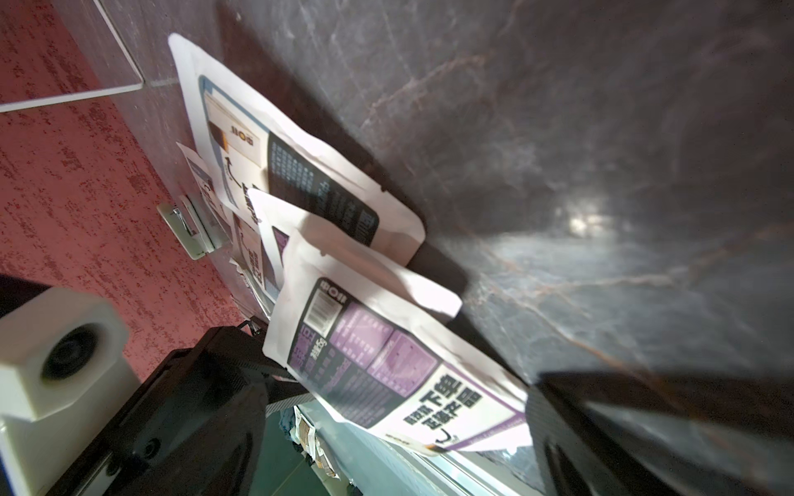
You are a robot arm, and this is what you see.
Sideways distance, fingertips to the grey-blue pouch located at 300,172 in millimeters? Format: JSON Count right as positive.
Answer:
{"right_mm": -38}
vertical distance from gripper axis to the grey-blue pouch located at 300,172 (gripper frame) in millimeters? Format: JSON Use signs: + is up.
Answer:
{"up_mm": 61}
What's the spacing between the jaw tips and the purple pouch located at 378,369 in millimeters? Format: JSON
Answer:
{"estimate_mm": 18}
